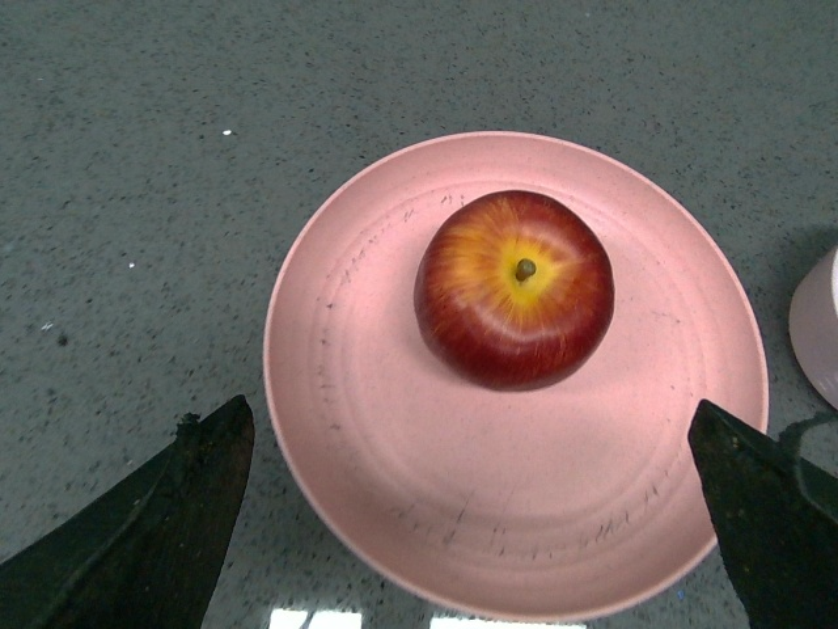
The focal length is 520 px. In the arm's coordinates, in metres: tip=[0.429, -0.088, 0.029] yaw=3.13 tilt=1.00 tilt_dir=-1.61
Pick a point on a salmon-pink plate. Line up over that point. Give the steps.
Salmon-pink plate: pixel (547, 503)
Where the gripper would land: (424, 511)
Offset right in the picture ≈ 0.054 m
Offset up in the picture ≈ 0.004 m
Picture right, in the arm's axes = (cos(yaw), sin(yaw)) = (cos(3.13), sin(3.13)) = (-1.000, 0.012)
Picture up, in the arm's axes = (-sin(yaw), cos(yaw)) = (-0.012, -1.000)
Move = offset right · picture right + offset up · picture up = 0.054 · (-1.000, 0.012) + 0.004 · (-0.012, -1.000) = (-0.054, -0.003) m
New position = tip + move = (0.429, -0.088) + (-0.054, -0.003) = (0.375, -0.091) m
Distance to move = √((-0.054)² + (-0.003)²) = 0.054 m
Lined up already (within 0.02 m)? 0.054 ≥ 0.02, so no
